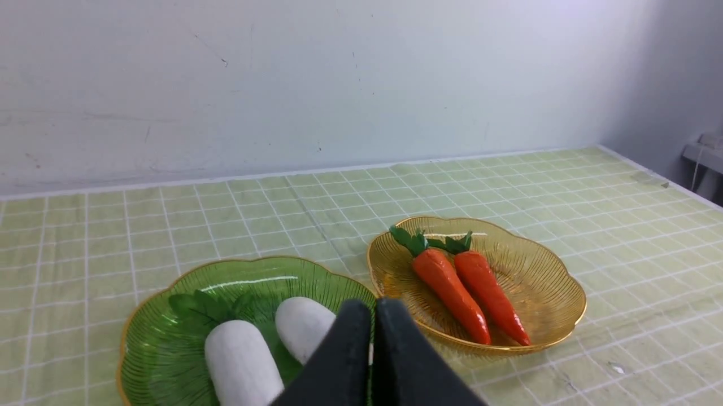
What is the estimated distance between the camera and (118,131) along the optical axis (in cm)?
71.7

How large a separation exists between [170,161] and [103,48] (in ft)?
0.60

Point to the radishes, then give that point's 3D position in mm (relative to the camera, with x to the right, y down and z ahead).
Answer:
[239,361], at (-103, 127, 424)

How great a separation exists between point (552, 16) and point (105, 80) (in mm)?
752

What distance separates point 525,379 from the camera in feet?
1.69

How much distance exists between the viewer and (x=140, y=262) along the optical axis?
60.5cm

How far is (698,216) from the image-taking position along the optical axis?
0.90 metres

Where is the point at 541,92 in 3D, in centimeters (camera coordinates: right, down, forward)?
(35.3, -23.3, 101.5)

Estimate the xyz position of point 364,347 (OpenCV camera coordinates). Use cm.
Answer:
(0.0, 2.5, 9.2)

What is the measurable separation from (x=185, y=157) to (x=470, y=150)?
0.54 m

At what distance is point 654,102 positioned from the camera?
1.17 meters

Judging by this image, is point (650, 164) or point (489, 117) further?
point (650, 164)

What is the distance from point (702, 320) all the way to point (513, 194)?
34.1 centimetres

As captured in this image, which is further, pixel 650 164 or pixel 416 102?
pixel 650 164

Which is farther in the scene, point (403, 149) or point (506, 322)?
point (403, 149)

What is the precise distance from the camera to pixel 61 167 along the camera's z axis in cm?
71.1

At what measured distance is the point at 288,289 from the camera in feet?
1.83

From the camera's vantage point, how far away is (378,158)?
3.057 feet
